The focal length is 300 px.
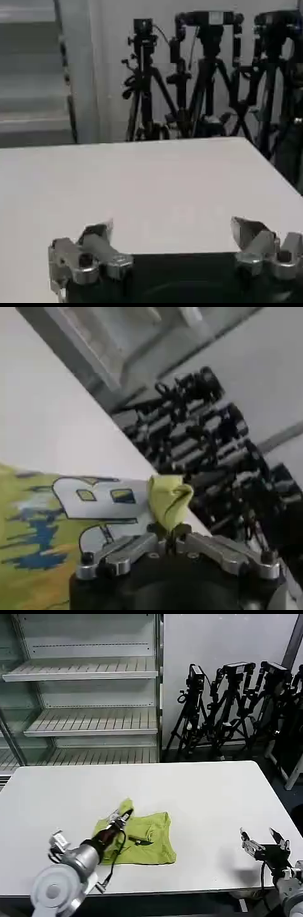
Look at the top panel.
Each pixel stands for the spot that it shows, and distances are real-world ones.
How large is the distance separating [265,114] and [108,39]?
0.877 m

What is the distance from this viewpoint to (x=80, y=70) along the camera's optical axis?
1.160 meters

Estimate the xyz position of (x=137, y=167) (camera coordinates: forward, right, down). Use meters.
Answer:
(0.559, -0.025, 0.030)

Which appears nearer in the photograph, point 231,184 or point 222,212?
point 222,212

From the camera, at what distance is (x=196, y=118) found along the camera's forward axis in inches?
48.86

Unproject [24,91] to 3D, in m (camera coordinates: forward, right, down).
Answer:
(1.465, -0.597, -0.284)

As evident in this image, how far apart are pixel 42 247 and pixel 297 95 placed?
113.6 cm

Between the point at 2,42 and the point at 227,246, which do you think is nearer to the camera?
the point at 227,246

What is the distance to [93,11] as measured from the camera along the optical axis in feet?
4.998

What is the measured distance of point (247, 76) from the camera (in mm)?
1393

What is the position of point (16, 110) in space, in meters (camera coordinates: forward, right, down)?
(1.257, -0.543, -0.163)

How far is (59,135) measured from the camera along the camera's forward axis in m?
1.473

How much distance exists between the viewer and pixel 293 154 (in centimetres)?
170.7

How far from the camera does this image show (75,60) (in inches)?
44.16

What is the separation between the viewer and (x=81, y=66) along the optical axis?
3.802 feet

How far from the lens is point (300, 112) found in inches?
45.93

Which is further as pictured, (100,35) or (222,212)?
(100,35)

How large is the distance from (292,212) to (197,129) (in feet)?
2.850

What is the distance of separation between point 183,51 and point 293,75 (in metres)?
0.571

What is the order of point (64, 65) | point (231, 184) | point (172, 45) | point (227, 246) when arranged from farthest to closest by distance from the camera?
point (172, 45) → point (64, 65) → point (231, 184) → point (227, 246)

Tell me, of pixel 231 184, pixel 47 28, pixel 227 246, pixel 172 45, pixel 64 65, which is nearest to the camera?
pixel 227 246

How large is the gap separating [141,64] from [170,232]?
82.7 centimetres

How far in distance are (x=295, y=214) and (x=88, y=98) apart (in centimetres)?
99.7
